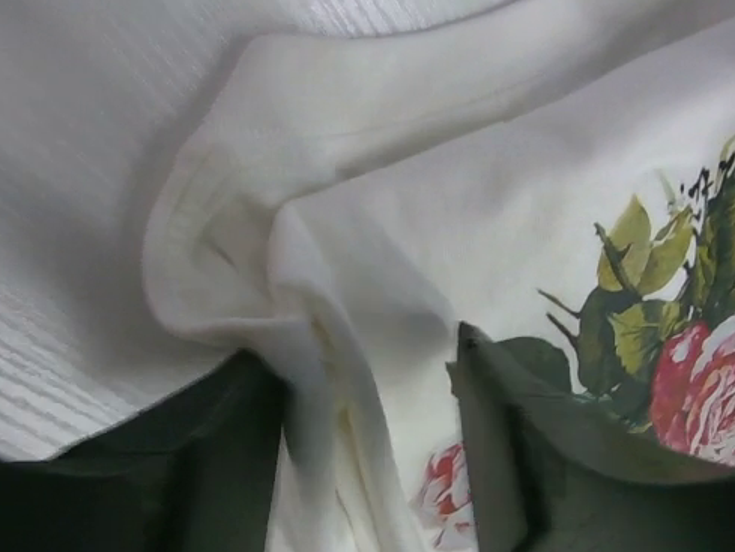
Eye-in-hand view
1. Of the two, the spot at pixel (239,388) and the spot at pixel (127,224), which one is farther back?
The spot at pixel (127,224).
2. How far is the spot at pixel (81,100) to the spot at pixel (313,115)?
4.8 cm.
3. Depth order question: does the spot at pixel (671,393) come after the spot at pixel (81,100) going away from the camera? True or false?
True.
4. Determine whether the spot at pixel (514,510) is positioned at a distance of less than 20 cm from the camera. True or false?
True.
5. Roughly how far is the spot at pixel (514,510) from the spot at pixel (671,393) in the actual scene?
13.3 cm.
6. Please determine how far apart the spot at pixel (636,29) and the spot at pixel (239,388) are.
15.0 cm.
